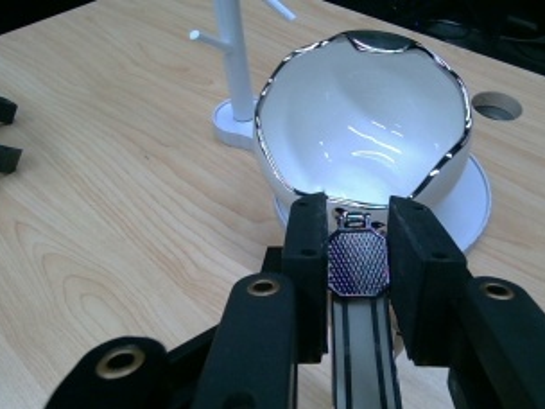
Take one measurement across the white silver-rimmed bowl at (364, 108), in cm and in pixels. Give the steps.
Actual size ≈ 12.7 cm
Opposite edges: (257, 109), (467, 138)
Size in pixels = sqrt((467 - 257)^2 + (138 - 109)^2) = 212 px
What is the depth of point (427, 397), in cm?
21.8
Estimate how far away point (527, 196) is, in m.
0.314
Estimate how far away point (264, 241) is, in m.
0.286
